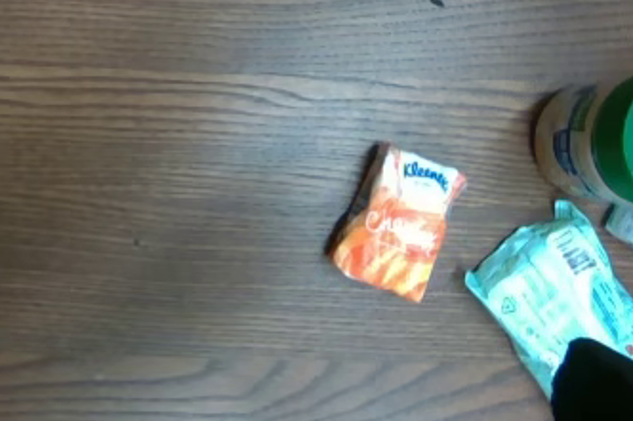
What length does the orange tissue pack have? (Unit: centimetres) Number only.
7.3
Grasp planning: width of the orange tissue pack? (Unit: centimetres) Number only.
5.1
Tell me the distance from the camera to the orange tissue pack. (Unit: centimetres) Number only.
32.6
